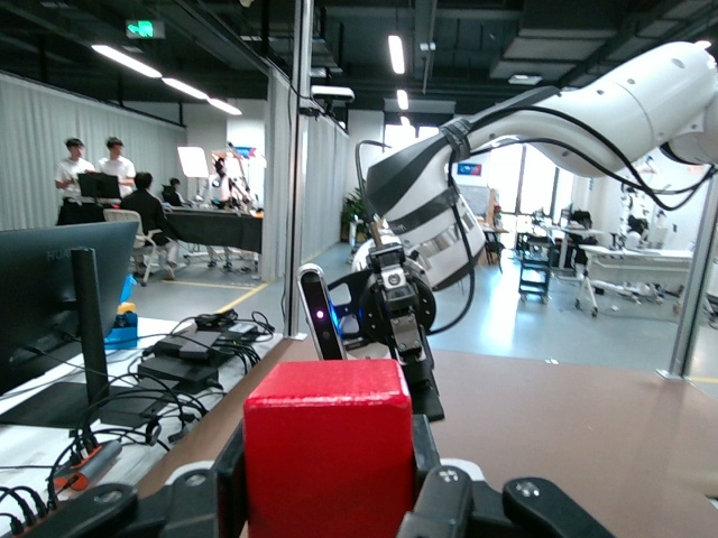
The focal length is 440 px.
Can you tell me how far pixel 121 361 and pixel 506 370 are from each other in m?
1.07

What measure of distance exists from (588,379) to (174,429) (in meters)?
1.09

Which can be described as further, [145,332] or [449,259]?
[145,332]

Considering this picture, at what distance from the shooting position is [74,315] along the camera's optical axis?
0.95 meters

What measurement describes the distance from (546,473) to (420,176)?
2.043 ft

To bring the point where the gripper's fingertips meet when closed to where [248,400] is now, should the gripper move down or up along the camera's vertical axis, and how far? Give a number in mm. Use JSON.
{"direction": "up", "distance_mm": 24}

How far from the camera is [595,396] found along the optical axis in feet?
3.71

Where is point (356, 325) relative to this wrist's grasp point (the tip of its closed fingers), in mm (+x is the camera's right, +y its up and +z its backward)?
(4, 11, -266)

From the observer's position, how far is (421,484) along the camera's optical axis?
12.4 cm

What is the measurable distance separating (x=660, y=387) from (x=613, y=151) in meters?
1.03

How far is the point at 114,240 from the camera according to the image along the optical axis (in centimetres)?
103.2

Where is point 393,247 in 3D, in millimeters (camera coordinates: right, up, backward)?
(31, 27, -446)

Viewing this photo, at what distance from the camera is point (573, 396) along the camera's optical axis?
44.13 inches

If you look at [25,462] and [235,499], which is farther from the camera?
[25,462]

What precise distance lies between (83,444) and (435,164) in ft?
2.40

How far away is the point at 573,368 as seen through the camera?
52.22 inches

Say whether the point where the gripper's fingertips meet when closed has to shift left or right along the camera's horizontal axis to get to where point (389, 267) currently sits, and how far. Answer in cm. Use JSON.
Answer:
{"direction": "right", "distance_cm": 3.7}

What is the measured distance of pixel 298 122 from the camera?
132.6 centimetres

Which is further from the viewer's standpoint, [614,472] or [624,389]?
[624,389]

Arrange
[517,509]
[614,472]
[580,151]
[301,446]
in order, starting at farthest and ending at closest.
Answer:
[614,472], [580,151], [301,446], [517,509]

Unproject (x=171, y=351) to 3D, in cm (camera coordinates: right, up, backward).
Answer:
(-49.8, -20.2, -112.7)

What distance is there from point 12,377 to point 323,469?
974 millimetres

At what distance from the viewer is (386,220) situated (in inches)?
18.66

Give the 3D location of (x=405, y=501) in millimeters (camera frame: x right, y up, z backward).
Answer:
(13, -67, -127)

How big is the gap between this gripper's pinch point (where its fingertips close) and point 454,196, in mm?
358

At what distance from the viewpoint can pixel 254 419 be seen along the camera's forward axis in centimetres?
12.8

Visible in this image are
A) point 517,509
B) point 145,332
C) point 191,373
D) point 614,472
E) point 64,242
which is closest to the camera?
point 517,509
